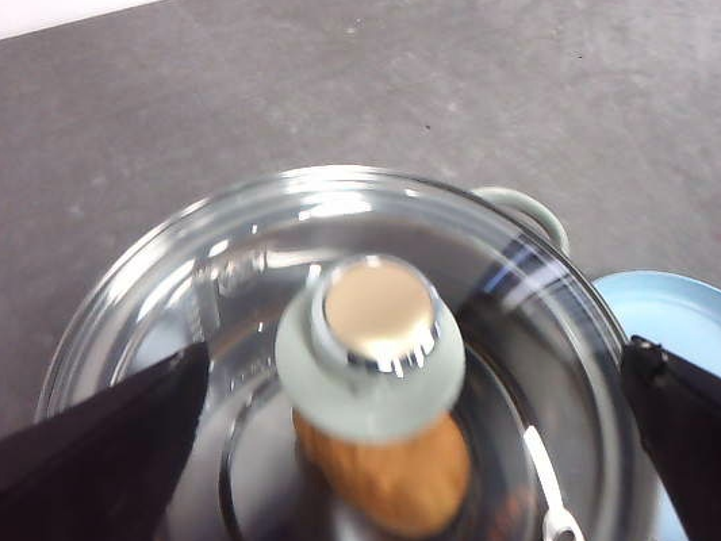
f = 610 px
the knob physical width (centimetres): 6.6
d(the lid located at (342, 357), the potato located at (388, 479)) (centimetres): 9.2
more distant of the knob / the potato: potato
